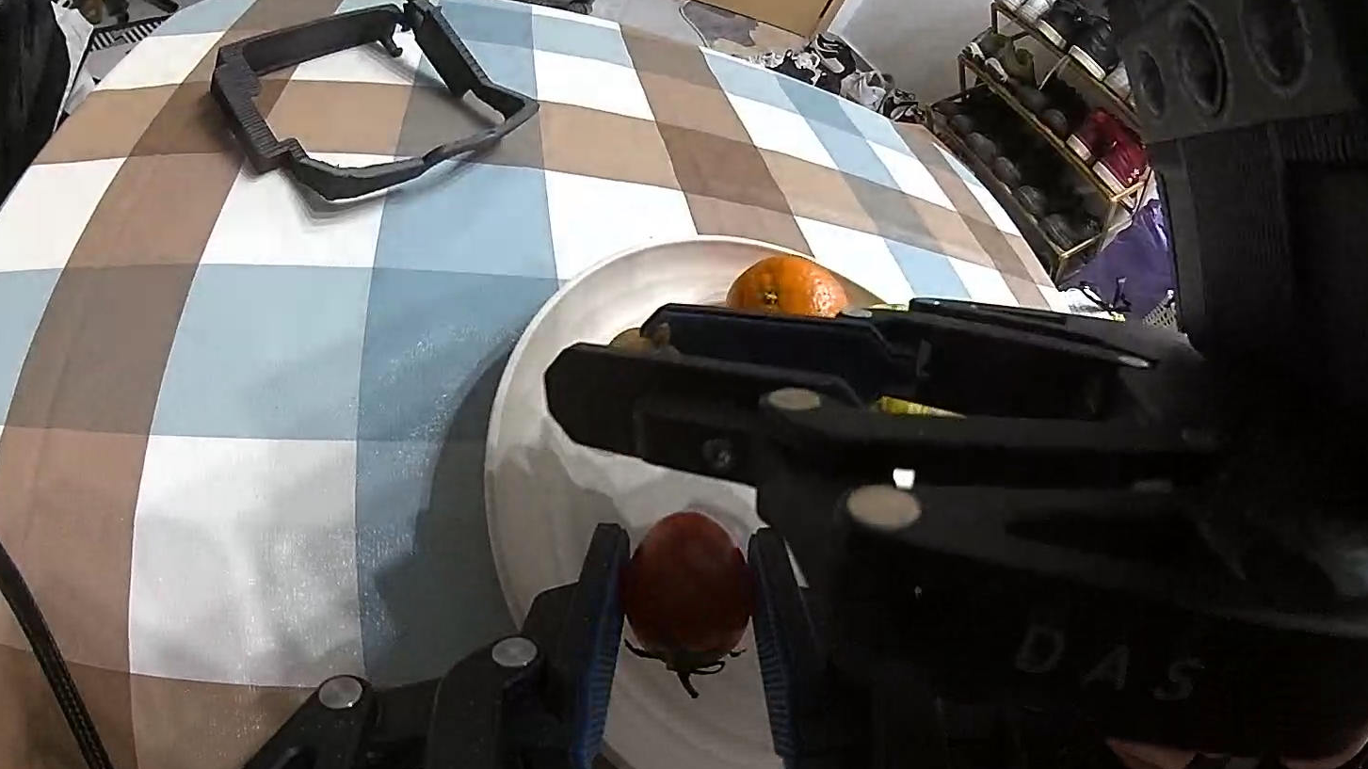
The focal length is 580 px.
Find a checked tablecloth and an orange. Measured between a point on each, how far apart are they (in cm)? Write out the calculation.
Checked tablecloth: at (260, 328), depth ≈ 13.9 cm
Orange: at (786, 288), depth ≈ 18.1 cm
Gap across the image ≈ 16.1 cm
Depth gap = 18.1 - 13.9 = 4.2 cm
Distance = sqrt(gap across the image^2 + depth gap^2) = sqrt(16.1^2 + 4.2^2) = 16.6 cm
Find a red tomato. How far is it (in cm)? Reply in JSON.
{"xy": [688, 593], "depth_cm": 11.1}
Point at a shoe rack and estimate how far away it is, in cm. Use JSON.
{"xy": [1062, 121], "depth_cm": 118.4}
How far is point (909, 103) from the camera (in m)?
1.694
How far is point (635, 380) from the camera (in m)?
0.097
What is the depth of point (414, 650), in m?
0.115
